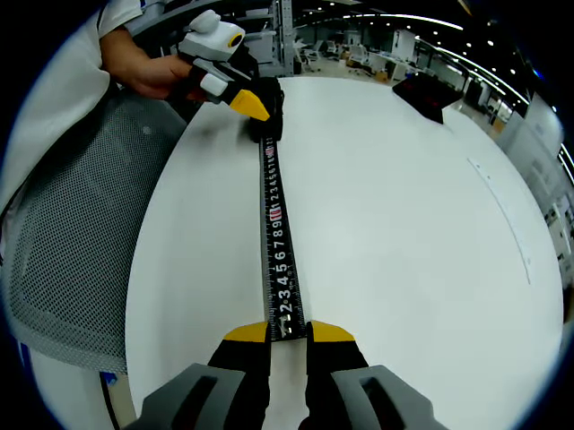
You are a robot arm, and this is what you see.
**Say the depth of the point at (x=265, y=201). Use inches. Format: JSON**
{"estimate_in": 6.9}

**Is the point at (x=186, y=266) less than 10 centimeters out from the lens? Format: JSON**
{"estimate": false}

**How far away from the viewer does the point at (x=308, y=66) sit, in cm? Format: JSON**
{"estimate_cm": 295.9}

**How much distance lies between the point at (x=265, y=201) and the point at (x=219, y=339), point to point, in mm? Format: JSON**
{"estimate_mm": 129}

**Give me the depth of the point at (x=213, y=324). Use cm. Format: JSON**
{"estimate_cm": 12.8}

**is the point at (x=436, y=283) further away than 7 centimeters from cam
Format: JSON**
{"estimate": true}

